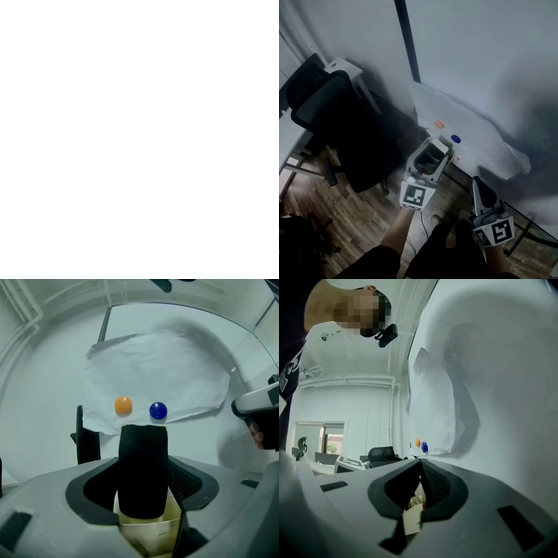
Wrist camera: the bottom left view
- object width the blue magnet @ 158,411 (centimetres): 2.8
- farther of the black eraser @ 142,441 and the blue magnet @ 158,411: blue magnet
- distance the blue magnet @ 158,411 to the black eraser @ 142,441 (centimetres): 6.7
